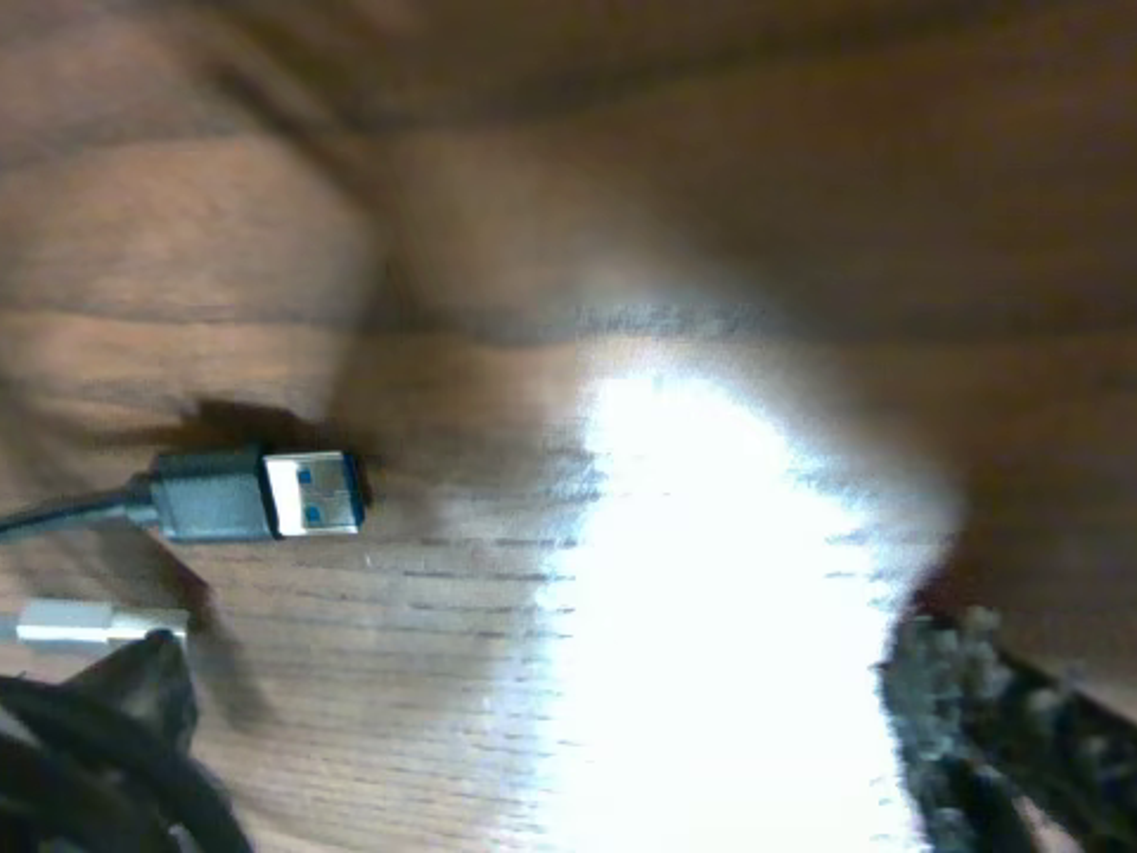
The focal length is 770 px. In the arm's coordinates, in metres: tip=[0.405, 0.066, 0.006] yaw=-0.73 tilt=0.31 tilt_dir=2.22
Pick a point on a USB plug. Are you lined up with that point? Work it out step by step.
USB plug: pixel (309, 491)
Where the gripper would land: (569, 617)
Gap right in the image: about -0.040 m
Gap up in the image: about 0.015 m
Image right, in the arm's axes = (cos(yaw), sin(yaw)) = (cos(-0.73), sin(-0.73)) = (0.745, -0.667)
Image up, in the arm's axes = (-sin(yaw), cos(yaw)) = (0.667, 0.745)
Move = gap right * image right + gap up * image up = -0.040 * (0.745, -0.667) + 0.015 * (0.667, 0.745) = (-0.020, 0.038) m
New position = tip + move = (0.405, 0.066) + (-0.020, 0.038) = (0.385, 0.104) m
Length of the move = sqrt((-0.020)^2 + 0.038^2) = 0.043 m
Lined up (within 0.02 m)? 0.043 >= 0.02, so no
